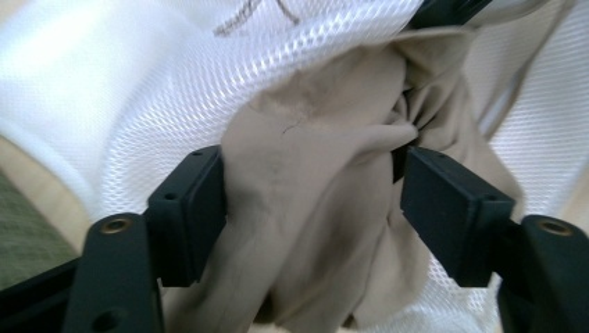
Tell me the distance from the viewpoint to point (546, 206).
Answer: 9 inches
If I'm looking through this camera, how far away is point (361, 53)?
Answer: 5 inches
Does the camera see point (242, 93) from a shorter distance than point (531, 68)? Yes or no?
Answer: Yes
What's the distance to point (113, 68) from the camera position?
Answer: 10 inches
Tell me the distance between point (546, 206) and point (531, 68).
Answer: 4 inches
Quick one: depth of point (416, 86)?
Answer: 6 inches
